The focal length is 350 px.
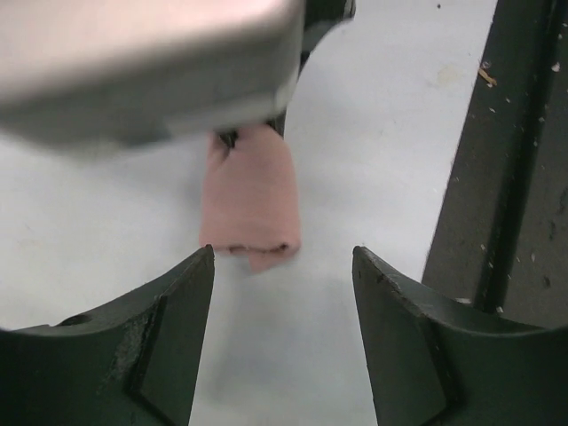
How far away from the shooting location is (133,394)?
0.072 meters

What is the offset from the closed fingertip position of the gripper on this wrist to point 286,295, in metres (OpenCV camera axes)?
(0.001, 0.025, 0.038)

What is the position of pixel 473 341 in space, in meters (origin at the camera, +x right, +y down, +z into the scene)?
(0.030, 0.020, 0.055)

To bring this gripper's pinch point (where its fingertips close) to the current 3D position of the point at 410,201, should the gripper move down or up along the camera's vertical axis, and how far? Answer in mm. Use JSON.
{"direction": "up", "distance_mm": 26}

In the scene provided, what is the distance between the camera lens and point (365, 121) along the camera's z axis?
0.670 ft

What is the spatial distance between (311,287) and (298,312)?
0.015m

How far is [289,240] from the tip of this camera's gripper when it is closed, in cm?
1.7

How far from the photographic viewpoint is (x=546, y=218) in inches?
6.48

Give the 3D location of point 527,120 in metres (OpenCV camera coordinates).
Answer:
(0.134, -0.053, 0.191)

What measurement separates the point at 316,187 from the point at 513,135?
0.382 ft

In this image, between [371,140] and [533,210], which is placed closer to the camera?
[533,210]

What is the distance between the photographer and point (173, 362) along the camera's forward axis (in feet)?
0.315

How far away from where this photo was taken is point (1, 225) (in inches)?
9.97

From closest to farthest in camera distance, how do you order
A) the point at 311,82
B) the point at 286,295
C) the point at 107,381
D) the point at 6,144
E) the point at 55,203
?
the point at 107,381
the point at 286,295
the point at 311,82
the point at 55,203
the point at 6,144

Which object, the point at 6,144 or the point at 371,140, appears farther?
the point at 6,144

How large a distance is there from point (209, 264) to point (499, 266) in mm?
141

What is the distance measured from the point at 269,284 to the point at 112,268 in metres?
0.105

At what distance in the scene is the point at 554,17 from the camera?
0.655 feet

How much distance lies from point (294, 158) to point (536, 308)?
0.143 m

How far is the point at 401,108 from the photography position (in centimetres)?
20.1

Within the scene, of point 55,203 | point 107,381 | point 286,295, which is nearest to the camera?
point 107,381

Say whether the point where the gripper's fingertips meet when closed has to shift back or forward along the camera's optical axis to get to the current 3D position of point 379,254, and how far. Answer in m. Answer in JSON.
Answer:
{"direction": "forward", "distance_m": 0.032}

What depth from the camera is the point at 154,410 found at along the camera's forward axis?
0.273 ft

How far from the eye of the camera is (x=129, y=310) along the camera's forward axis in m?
0.083

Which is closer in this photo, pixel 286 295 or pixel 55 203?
pixel 286 295

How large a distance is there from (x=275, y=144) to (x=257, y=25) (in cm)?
14.5

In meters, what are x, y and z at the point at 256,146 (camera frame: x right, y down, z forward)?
(-0.015, -0.035, 0.176)
